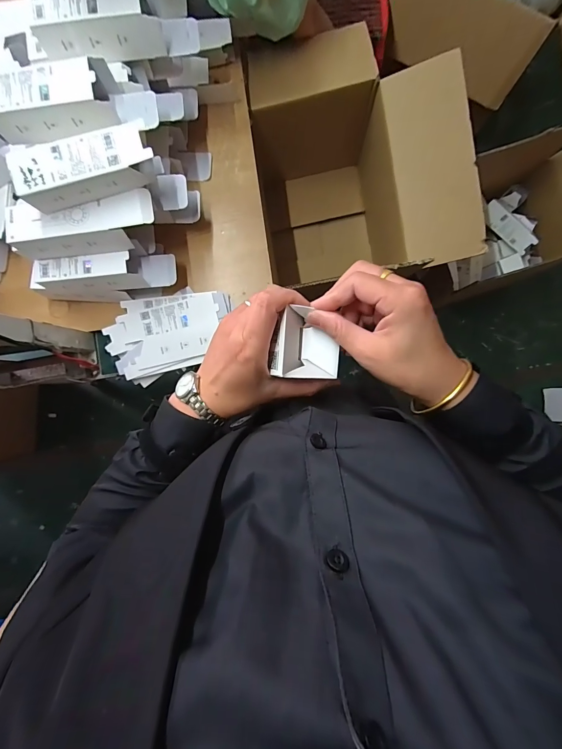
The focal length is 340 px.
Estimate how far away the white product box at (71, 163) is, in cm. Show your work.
Edges: (12, 184), (153, 154)
Physical size: about 22.3 cm
Size in pixels = sqrt((153 - 12)^2 + (184 - 154)^2) = 144 px
Depth = focal length * physical size / size in pixels = 340 * 22.3 / 144 = 52.7 cm
